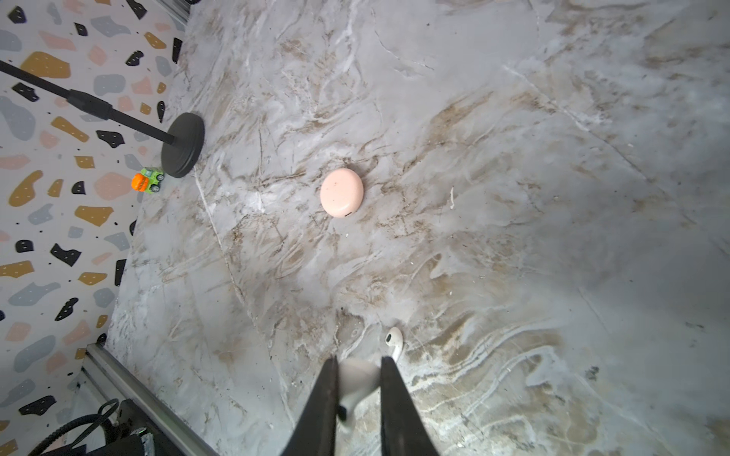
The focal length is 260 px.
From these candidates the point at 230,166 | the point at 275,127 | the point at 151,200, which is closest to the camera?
the point at 275,127

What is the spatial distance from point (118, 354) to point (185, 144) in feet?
1.25

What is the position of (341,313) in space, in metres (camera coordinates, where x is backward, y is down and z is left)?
(-0.260, 0.084, 0.018)

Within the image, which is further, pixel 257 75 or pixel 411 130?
pixel 257 75

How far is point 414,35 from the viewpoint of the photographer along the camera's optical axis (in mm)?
278

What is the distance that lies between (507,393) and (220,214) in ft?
1.31

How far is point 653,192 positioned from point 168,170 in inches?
24.50

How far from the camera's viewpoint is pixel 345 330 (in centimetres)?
25.4

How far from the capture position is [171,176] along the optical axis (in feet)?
1.54

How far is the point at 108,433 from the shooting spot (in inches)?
15.40

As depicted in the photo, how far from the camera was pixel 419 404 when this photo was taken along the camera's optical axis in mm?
210

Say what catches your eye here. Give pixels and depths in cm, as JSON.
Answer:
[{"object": "closed pink pebble", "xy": [341, 192], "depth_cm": 26.3}, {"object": "loose bud", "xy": [394, 341], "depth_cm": 21.8}]

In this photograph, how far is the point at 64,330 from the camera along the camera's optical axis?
0.50 metres

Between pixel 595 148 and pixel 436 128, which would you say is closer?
pixel 595 148

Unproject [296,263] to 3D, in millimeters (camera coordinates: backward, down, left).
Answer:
(-300, 42, 74)

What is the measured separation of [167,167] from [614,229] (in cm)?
61.1

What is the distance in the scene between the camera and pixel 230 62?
45.5 centimetres

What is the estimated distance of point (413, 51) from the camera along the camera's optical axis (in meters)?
0.28
